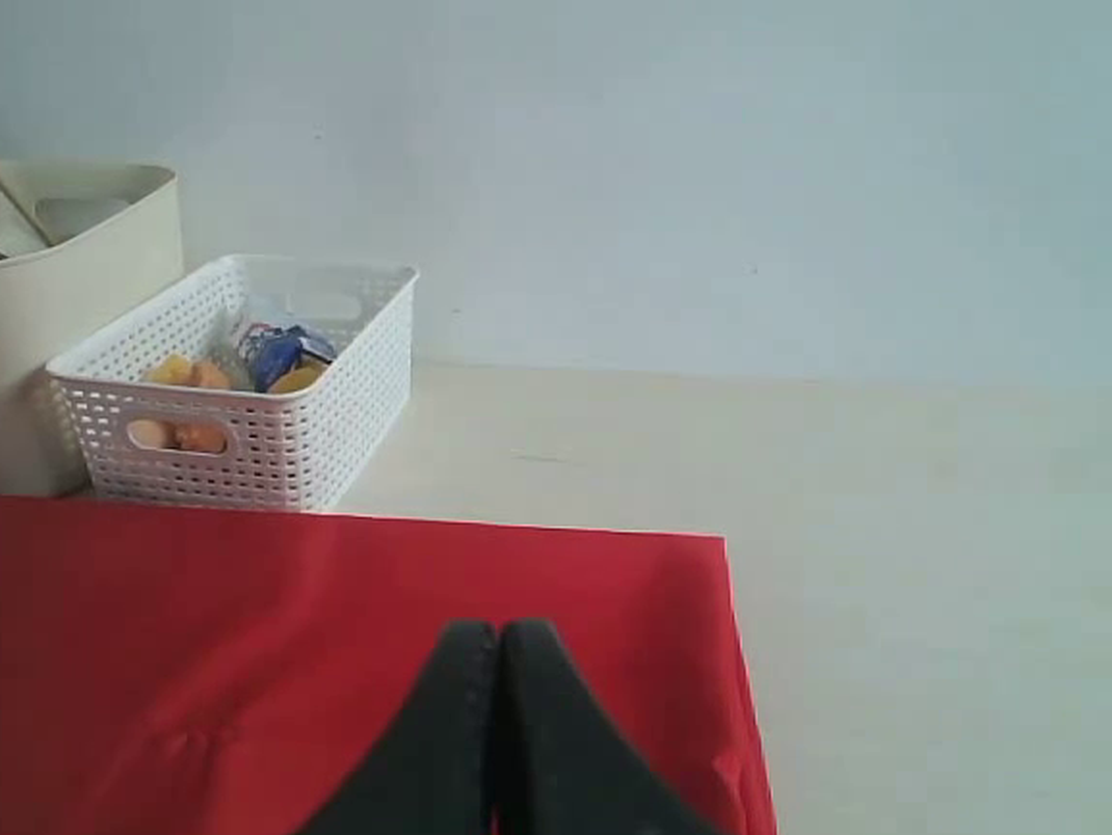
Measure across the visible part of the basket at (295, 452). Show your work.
True size ≈ 21.9 cm
Edges: (49, 369), (406, 393)
Size in the image = √((406 - 49)² + (393 - 369)²) = 358 px
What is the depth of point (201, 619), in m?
0.43
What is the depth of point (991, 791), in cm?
36.1
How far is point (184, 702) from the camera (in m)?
0.39
